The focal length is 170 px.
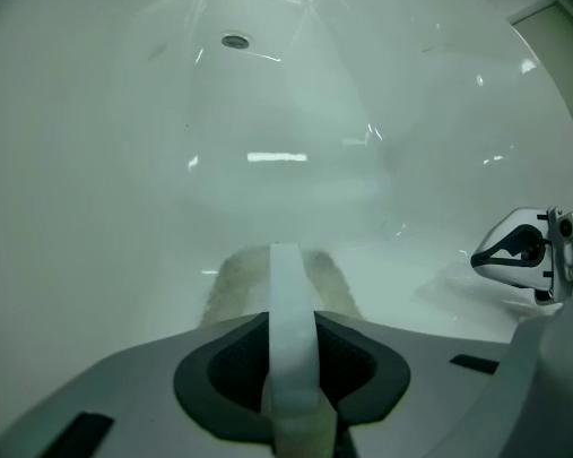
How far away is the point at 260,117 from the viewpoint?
28.1cm

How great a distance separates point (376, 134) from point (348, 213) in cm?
25.0

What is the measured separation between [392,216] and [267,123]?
33.3 centimetres

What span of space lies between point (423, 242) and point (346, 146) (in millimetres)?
286

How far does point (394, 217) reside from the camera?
36.0 centimetres

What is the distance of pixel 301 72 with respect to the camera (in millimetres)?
336

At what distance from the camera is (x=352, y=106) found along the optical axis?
0.38m

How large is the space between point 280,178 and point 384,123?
33.9 centimetres

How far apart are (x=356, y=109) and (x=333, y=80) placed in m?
0.10

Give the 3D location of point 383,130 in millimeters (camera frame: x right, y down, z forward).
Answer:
(253, -257, 378)

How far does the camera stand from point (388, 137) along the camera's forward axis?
377 millimetres

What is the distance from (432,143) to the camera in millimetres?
322

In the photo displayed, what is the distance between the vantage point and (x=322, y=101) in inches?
13.68

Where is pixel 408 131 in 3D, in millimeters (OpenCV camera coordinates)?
(310, -248, 350)

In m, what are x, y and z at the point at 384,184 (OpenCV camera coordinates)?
(0.237, -0.107, 0.375)

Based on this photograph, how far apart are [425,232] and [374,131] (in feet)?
0.93

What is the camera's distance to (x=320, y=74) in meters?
0.36

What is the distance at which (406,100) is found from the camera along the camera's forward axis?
0.33m
